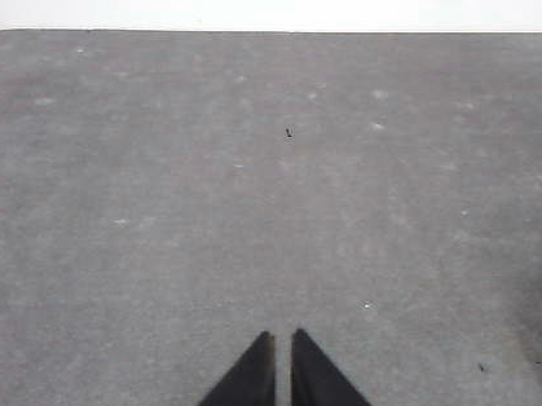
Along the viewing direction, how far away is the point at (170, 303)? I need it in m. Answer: About 0.310 meters.
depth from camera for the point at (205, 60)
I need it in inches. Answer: 24.9 inches from the camera.
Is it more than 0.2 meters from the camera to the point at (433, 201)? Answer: yes
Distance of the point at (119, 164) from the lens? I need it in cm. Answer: It's about 43.5 centimeters away.
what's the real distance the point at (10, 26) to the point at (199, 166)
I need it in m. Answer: 0.408 meters or so.
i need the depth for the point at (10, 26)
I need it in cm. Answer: 70.1 centimeters, roughly.
